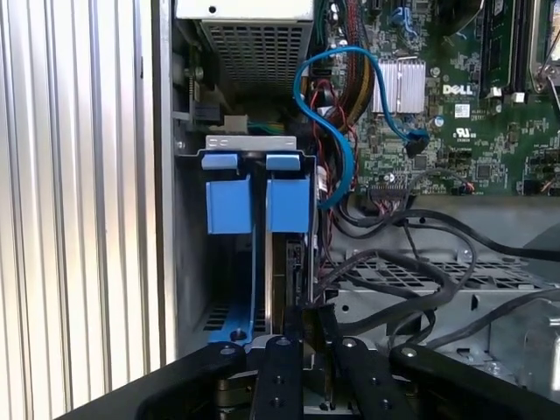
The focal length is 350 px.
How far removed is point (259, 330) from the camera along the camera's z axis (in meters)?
0.21

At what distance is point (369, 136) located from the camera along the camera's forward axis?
30.0cm

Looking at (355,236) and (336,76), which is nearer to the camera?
(336,76)

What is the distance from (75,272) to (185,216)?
0.682 ft

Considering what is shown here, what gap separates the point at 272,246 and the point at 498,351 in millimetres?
174

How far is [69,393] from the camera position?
0.33 meters

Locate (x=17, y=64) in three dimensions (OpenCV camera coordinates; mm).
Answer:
(-236, -136, 310)

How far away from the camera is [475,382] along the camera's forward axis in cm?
8.4

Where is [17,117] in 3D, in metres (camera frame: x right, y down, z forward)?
(-0.239, -0.089, 0.313)

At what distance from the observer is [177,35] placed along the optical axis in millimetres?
163

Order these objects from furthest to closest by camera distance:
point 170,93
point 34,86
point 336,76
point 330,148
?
point 34,86 > point 336,76 > point 330,148 > point 170,93

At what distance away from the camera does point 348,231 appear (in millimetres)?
319

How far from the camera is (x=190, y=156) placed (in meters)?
0.17

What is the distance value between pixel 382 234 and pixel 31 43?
1.191 ft

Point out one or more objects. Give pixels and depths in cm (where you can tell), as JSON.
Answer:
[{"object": "disk", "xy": [290, 267], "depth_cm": 17.9}, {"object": "blue wire", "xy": [345, 150]}]

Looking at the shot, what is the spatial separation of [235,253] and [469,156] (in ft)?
0.74

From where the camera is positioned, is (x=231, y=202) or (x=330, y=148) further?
(x=330, y=148)

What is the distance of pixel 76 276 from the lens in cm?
32.7
